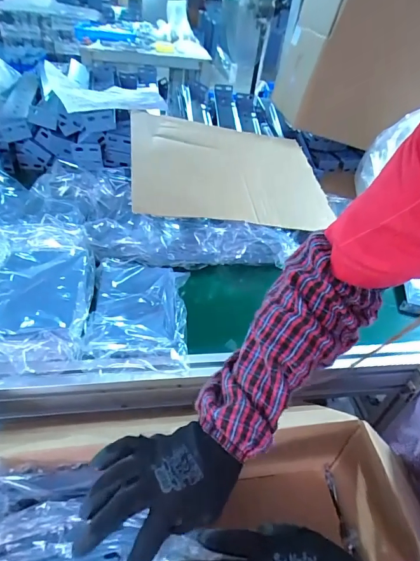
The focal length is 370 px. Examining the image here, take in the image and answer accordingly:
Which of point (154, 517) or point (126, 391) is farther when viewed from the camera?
point (126, 391)

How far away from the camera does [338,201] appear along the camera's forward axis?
3.102ft

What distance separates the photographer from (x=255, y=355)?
0.377 meters

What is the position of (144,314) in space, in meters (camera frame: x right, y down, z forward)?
(-0.104, 0.054, 0.587)

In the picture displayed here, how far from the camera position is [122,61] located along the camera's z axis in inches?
98.85

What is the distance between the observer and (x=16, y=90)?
1142 millimetres

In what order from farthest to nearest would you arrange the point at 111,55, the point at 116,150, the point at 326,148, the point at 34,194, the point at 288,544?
the point at 111,55 > the point at 326,148 > the point at 116,150 > the point at 34,194 > the point at 288,544

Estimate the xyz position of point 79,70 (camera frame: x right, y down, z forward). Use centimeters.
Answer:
(-45.8, -73.3, 129.3)

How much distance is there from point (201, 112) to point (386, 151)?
0.704 meters

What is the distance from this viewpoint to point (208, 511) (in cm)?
32.5

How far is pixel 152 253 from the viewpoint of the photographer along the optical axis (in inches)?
27.88

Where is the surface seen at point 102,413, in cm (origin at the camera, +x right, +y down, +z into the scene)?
(-15.8, 19.5, 54.5)

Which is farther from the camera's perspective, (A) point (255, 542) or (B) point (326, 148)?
(B) point (326, 148)

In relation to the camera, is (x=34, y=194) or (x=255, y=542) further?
(x=34, y=194)

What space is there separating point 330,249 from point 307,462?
0.332 meters

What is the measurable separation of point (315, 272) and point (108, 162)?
0.745 metres

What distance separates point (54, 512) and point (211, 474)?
6.85 inches

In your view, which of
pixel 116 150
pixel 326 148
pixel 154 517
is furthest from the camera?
pixel 326 148

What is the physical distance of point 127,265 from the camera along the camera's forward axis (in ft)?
2.239

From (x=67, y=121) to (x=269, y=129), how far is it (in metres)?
0.764

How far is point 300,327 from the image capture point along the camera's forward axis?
361mm

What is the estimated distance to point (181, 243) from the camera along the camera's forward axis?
716mm

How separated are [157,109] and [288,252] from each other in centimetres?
59.4
